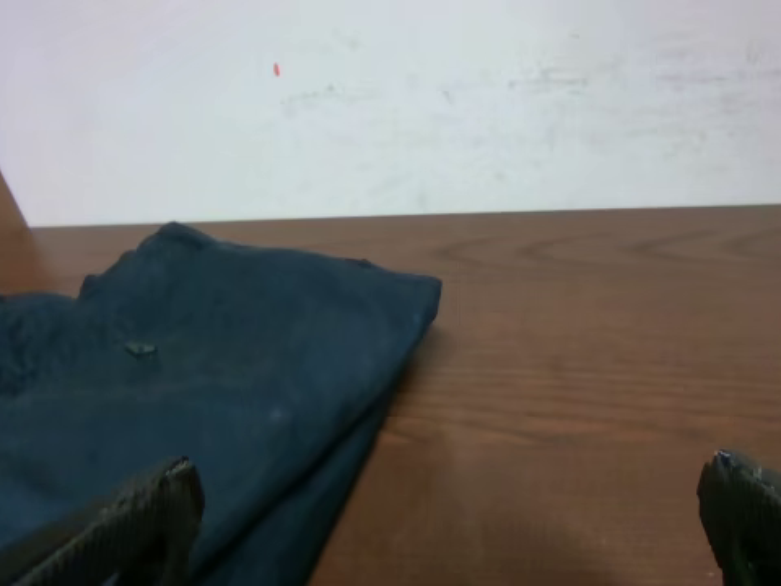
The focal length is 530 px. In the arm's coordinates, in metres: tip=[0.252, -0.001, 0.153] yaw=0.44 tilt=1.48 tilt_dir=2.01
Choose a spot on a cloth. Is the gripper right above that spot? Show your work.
Cloth: at (218, 357)
Going straight down, the gripper lands: below the image
Error right in the image ≈ -0.134 m
Error up in the image ≈ 0.171 m
Image right, in the arm's axes = (cos(yaw), sin(yaw)) = (cos(0.44), sin(0.44)) = (0.905, 0.426)
Image up, in the arm's axes = (-sin(yaw), cos(yaw)) = (-0.426, 0.905)
Move = error right × image right + error up × image up = -0.134 × (0.905, 0.426) + 0.171 × (-0.426, 0.905) = (-0.194, 0.098) m
Target = tip + move = (0.252, -0.001) + (-0.194, 0.098) = (0.058, 0.097) m
Length of the move = √((-0.194)² + 0.098²) = 0.217 m
Lined up (within 0.02 m)? 0.217 ≥ 0.02, so no
